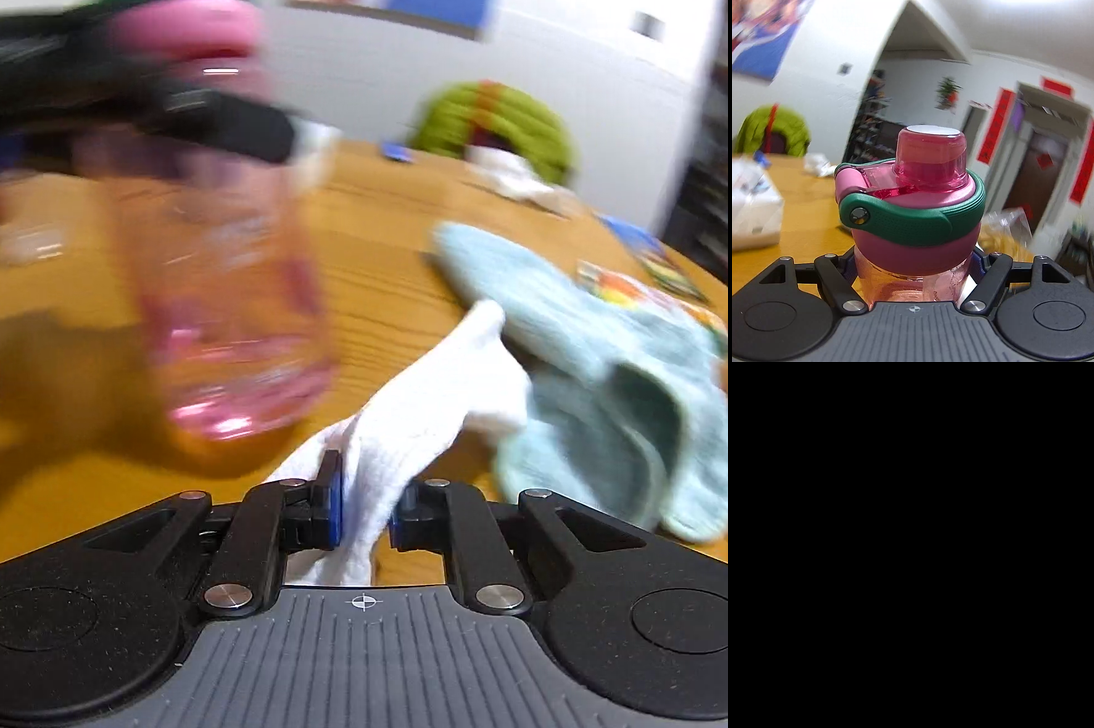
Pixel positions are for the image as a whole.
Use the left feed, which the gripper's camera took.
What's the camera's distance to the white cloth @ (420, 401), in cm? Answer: 14.1
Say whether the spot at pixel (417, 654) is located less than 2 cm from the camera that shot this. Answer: no
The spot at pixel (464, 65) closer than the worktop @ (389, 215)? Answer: no
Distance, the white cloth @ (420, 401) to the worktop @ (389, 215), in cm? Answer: 34.4
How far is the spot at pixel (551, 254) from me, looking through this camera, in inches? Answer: 17.6
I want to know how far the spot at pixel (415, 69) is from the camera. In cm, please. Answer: 139.6
